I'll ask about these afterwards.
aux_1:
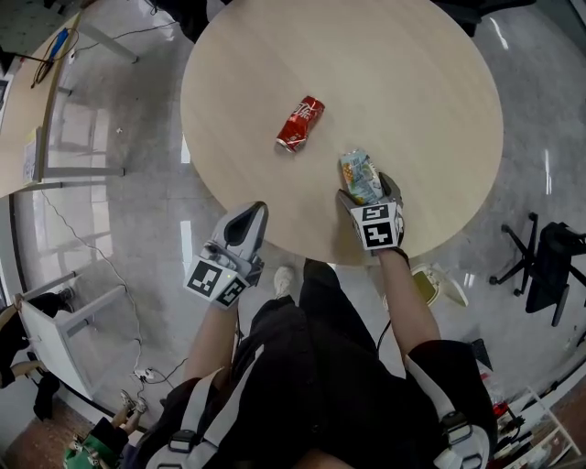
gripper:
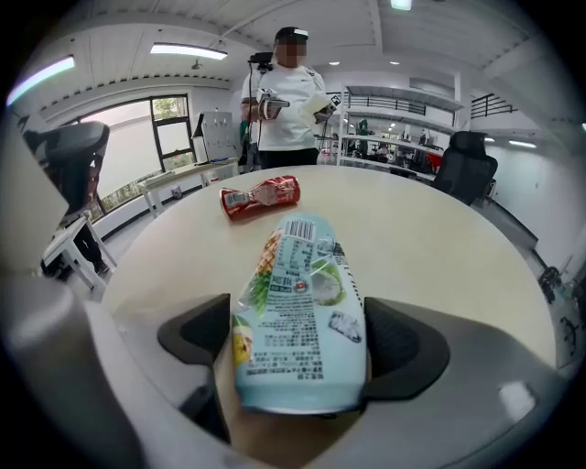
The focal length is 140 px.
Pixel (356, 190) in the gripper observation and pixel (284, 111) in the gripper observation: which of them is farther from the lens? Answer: Pixel (284, 111) in the gripper observation, it's more distant.
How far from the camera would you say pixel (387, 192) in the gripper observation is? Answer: That's 33.6 cm.
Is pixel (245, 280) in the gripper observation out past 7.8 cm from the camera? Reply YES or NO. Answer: YES
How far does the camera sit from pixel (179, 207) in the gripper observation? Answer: About 29.4 cm from the camera.
